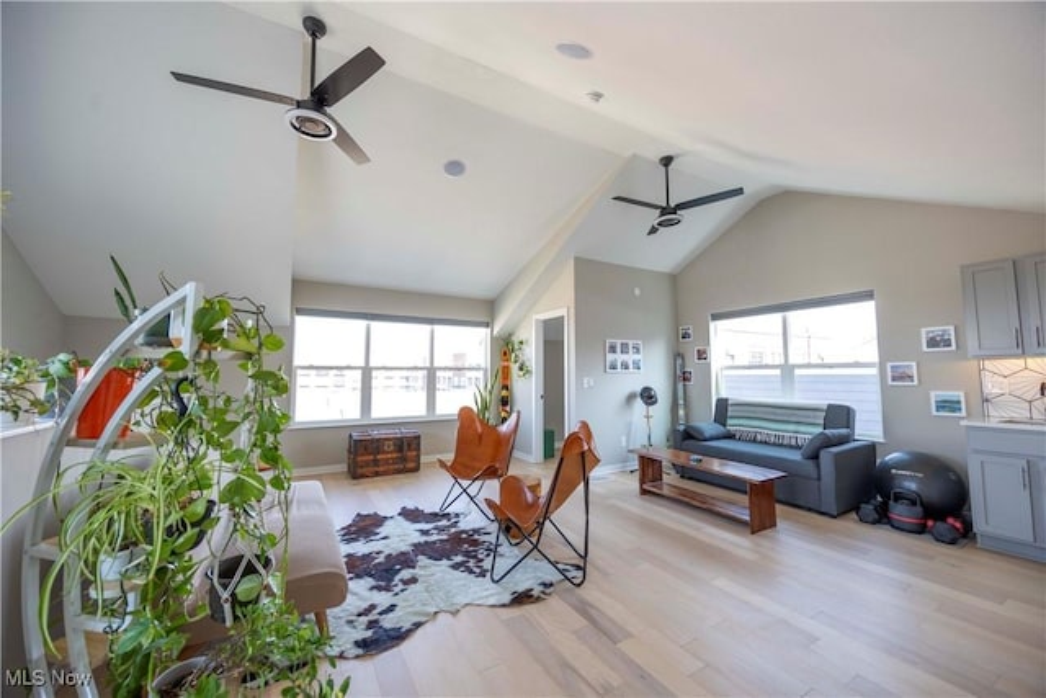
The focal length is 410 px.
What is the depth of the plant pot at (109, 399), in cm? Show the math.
Endpoints: (127, 369), (79, 440)
Physical size ≈ 25.1 cm
Apparent size = √((127 − 79)² + (440 − 369)²) = 86 px
Depth = focal length × physical size / apparent size = 410 × 25.1 / 86 = 119.7 cm
